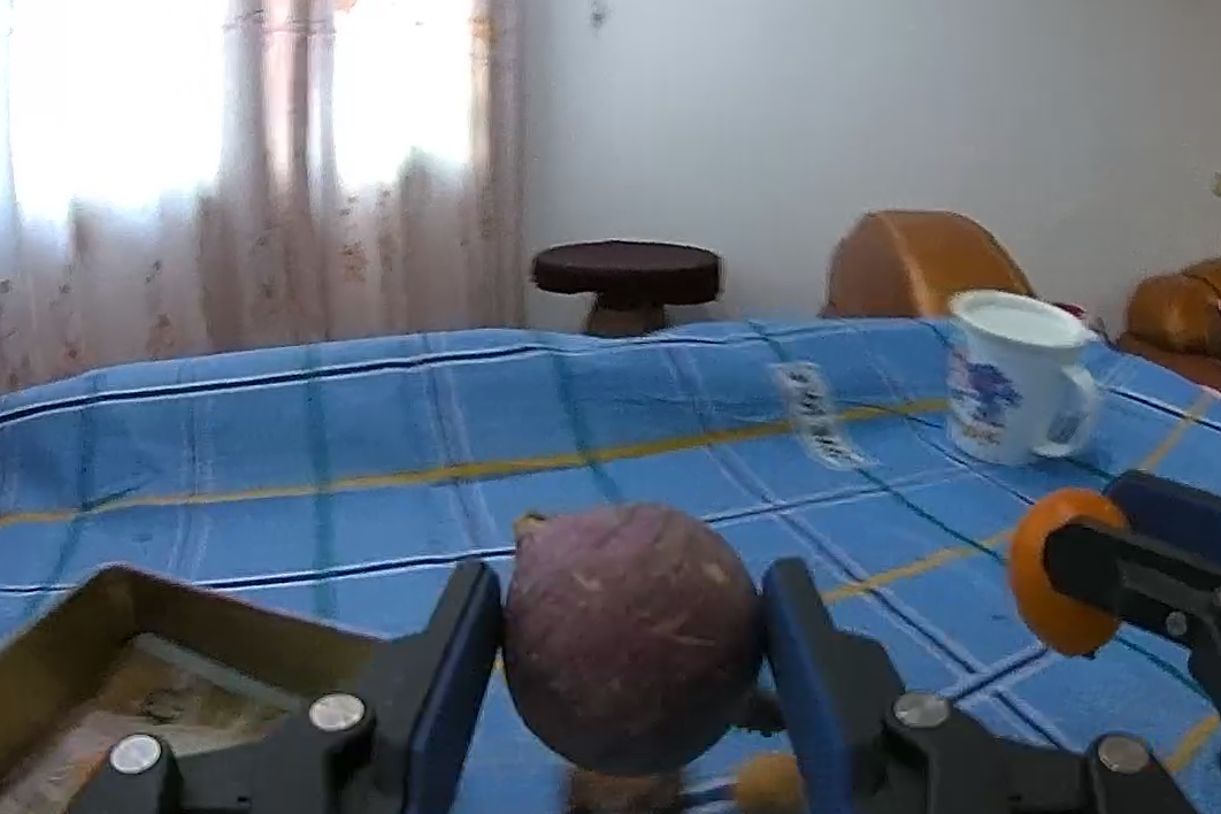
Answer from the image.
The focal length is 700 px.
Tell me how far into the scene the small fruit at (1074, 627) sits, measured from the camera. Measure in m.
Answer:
0.136 m.
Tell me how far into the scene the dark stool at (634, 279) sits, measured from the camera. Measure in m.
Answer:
2.074 m.
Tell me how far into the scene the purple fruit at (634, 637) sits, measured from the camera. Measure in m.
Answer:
0.098 m.
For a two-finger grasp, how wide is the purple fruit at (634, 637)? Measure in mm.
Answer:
41 mm.
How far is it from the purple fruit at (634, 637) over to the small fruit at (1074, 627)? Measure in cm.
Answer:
11.3 cm.
